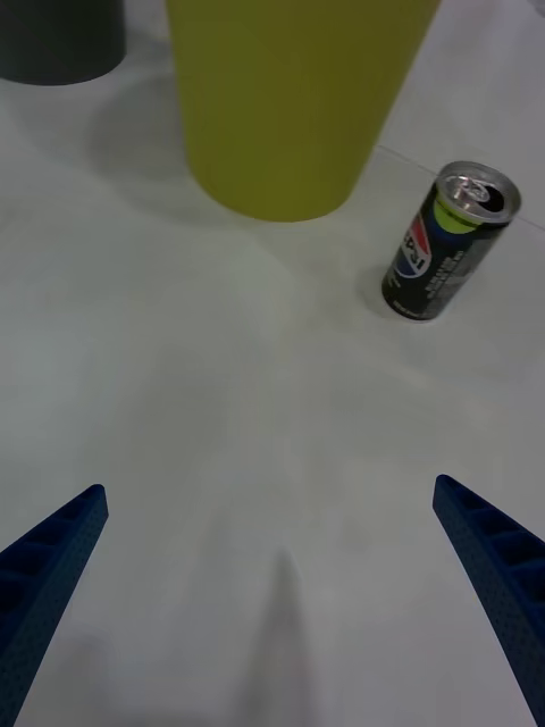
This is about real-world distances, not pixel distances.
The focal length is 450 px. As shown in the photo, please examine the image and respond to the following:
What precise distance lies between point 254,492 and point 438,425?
13.1 cm

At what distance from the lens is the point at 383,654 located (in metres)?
0.224

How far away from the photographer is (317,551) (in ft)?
0.807

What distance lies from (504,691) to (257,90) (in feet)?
1.184

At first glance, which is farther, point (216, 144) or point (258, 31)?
point (216, 144)

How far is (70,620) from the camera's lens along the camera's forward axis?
8.33 inches

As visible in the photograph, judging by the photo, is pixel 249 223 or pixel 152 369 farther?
pixel 249 223

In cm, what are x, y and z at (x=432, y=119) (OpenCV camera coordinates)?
(17.7, -26.7, 47.7)

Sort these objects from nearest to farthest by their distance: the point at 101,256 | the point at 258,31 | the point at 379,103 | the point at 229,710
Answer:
1. the point at 229,710
2. the point at 258,31
3. the point at 379,103
4. the point at 101,256

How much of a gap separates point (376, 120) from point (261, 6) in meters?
0.120

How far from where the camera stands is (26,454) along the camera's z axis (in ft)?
0.819

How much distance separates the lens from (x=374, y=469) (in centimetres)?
27.5

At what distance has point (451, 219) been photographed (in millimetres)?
260

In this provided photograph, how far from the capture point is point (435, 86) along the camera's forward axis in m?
0.510

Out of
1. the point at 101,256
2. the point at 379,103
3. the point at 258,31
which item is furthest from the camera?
the point at 101,256

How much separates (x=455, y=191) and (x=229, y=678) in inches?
11.29

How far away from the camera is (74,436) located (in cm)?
25.9

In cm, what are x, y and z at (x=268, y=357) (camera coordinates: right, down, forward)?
(0.1, -0.7, 30.6)

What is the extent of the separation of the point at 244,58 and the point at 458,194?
0.483 ft

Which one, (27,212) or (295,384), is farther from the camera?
(27,212)

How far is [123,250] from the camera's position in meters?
0.337

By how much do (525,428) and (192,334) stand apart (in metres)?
0.237

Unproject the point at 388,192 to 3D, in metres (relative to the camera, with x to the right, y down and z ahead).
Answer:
(0.111, -0.160, 0.409)
